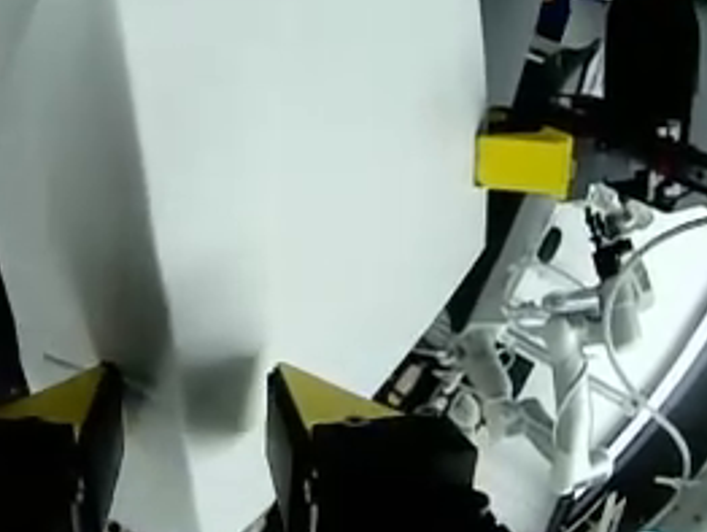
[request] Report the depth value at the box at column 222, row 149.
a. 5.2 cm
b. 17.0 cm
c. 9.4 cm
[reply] c
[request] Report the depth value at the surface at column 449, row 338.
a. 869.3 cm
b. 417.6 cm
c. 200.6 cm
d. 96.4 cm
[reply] c
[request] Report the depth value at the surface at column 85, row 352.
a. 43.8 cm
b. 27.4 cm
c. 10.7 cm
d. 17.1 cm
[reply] c
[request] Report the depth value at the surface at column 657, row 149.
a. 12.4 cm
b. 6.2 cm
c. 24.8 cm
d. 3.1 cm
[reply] c
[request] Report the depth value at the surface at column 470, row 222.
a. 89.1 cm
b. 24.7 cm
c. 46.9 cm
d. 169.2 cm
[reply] b
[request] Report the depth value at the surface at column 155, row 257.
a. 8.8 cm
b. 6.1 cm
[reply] a
